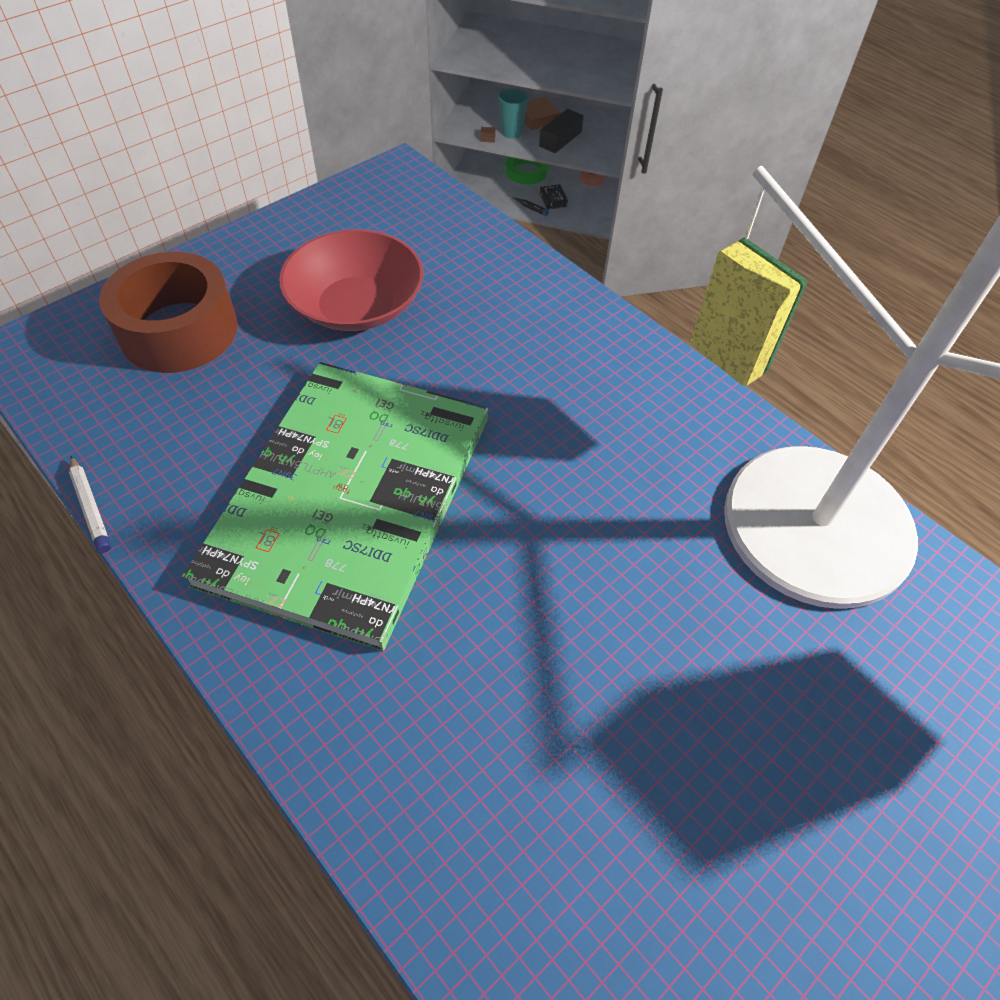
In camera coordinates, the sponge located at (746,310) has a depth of 53.9 centimeters.
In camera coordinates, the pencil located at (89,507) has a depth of 61.3 centimeters.
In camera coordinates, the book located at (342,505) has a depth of 61.2 centimeters.
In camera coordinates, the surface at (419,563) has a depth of 59.3 centimeters.
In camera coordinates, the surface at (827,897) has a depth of 48.0 centimeters.
